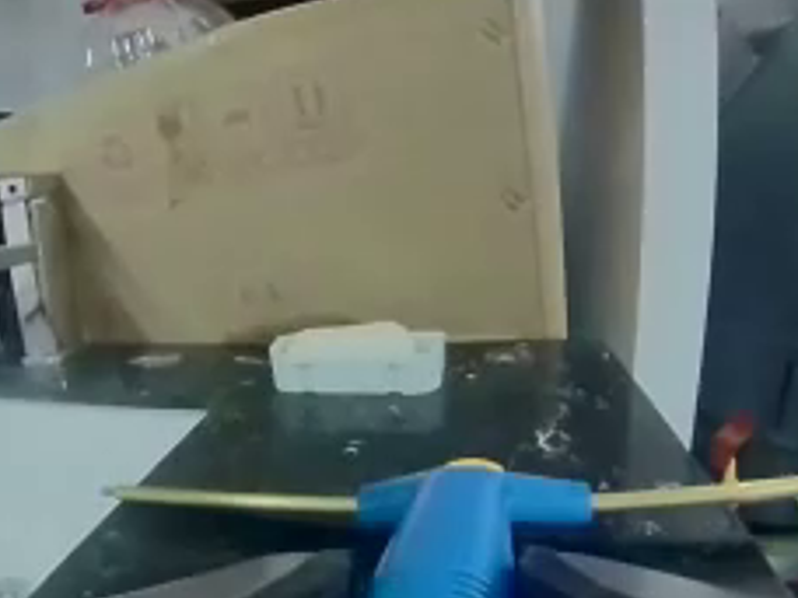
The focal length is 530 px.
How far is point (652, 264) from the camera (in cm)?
62.5
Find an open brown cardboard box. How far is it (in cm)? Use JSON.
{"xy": [292, 204], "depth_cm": 41.3}
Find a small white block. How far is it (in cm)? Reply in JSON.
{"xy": [358, 358], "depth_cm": 35.6}
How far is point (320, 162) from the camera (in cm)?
39.7
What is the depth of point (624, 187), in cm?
65.4
